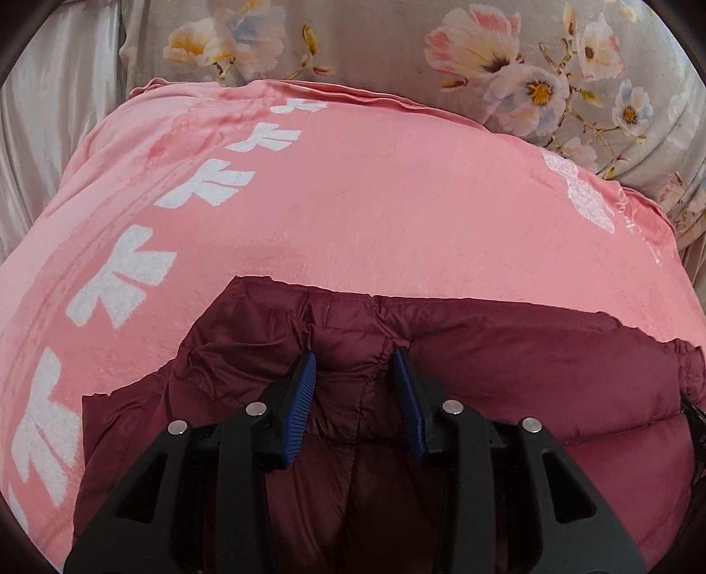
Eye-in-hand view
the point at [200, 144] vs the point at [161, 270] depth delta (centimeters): 15
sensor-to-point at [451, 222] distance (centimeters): 24
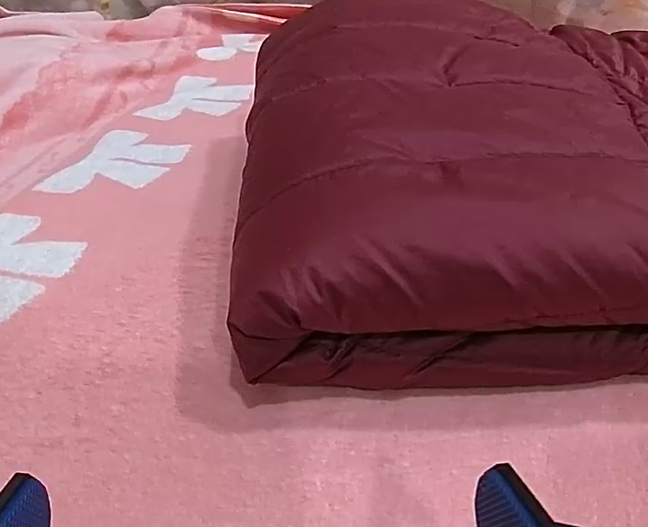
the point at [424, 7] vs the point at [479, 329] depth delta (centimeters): 12
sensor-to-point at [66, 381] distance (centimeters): 20
